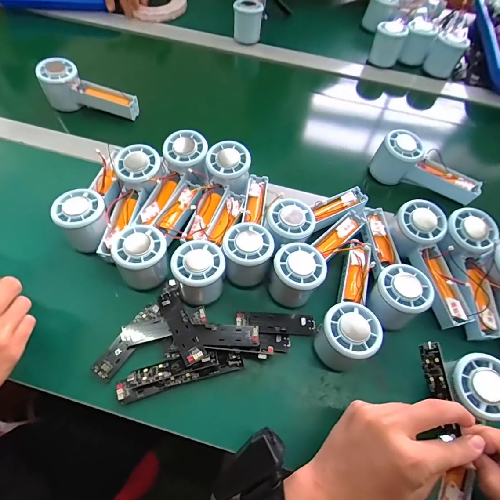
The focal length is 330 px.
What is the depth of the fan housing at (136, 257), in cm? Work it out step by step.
Endpoints: (139, 224), (139, 290)
Actual size ~ 7.7 cm
Apparent size = 290 - 224 = 66 px
Depth = focal length * actual size / apparent size = 330 * 7.7 / 66 = 38.5 cm
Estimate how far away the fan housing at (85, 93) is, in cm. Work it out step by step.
Endpoints: (35, 67), (133, 120)
Actual size ~ 18.2 cm
Apparent size = sqrt((133 - 35)**2 + (120 - 67)**2) = 111 px
Depth = focal length * actual size / apparent size = 330 * 18.2 / 111 = 54.1 cm
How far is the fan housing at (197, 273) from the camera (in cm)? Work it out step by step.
Endpoints: (197, 240), (197, 306)
Actual size ~ 7.5 cm
Apparent size = 306 - 240 = 66 px
Depth = focal length * actual size / apparent size = 330 * 7.5 / 66 = 37.5 cm
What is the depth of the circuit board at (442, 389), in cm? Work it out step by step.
Endpoints: (429, 341), (449, 436)
Actual size ~ 8.9 cm
Apparent size = sqrt((449 - 429)**2 + (436 - 341)**2) = 97 px
Depth = focal length * actual size / apparent size = 330 * 8.9 / 97 = 30.3 cm
